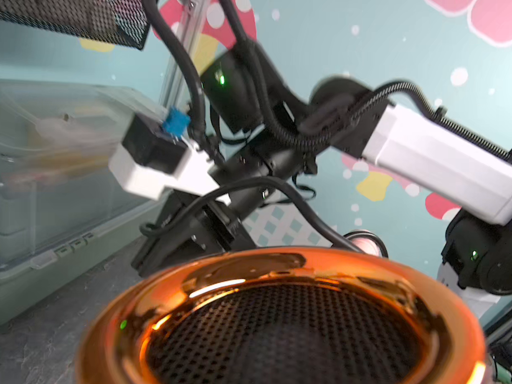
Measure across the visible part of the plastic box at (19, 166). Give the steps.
Actual size ~ 29.9 cm
Opposite edges: (12, 316), (23, 81)
Size in the image = sqrt((23 - 12)**2 + (316 - 81)**2) = 235 px
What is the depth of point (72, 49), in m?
0.488
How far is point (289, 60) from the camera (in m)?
0.651
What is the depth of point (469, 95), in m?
0.572
